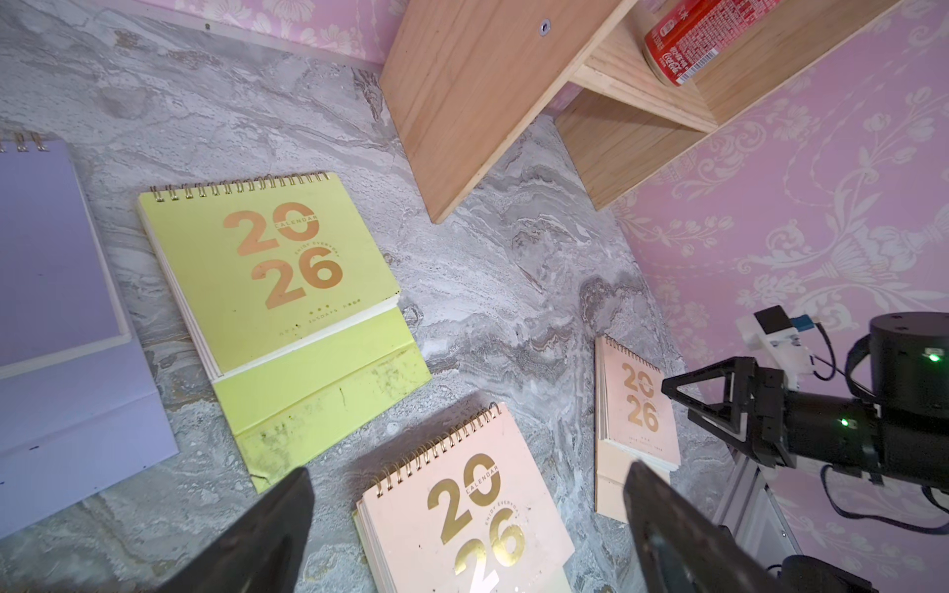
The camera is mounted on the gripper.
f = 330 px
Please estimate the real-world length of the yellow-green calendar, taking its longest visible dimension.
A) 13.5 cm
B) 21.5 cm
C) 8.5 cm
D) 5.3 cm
B
